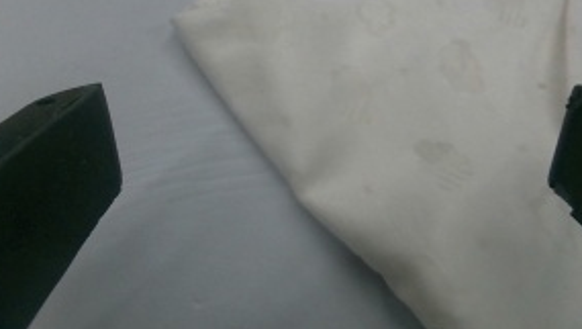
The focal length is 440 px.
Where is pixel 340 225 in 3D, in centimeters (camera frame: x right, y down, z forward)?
(1.3, 1.6, 11.6)

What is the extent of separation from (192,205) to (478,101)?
9.2 centimetres

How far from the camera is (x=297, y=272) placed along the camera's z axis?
0.124 meters

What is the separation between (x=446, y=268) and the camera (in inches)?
4.08

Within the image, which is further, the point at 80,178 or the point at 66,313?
the point at 66,313

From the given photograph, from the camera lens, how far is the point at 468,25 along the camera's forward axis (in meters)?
0.143

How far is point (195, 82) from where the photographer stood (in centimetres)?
13.6

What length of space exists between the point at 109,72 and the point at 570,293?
0.140 meters

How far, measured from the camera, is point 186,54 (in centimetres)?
13.9

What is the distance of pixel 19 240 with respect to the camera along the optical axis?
6.5 cm

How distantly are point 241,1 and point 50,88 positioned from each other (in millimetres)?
63

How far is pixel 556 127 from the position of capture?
0.122m

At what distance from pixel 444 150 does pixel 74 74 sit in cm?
11.2

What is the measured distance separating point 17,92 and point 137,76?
0.114 ft

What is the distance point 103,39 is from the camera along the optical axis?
0.138m

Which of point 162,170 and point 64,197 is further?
point 162,170

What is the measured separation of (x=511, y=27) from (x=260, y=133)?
92 mm

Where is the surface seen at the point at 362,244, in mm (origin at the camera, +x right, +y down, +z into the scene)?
(18, 20, 113)

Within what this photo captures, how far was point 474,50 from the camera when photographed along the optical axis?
14.0 centimetres

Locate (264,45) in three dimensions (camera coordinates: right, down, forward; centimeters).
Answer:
(-0.8, -3.5, 12.8)

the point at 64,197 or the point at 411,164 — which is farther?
the point at 411,164
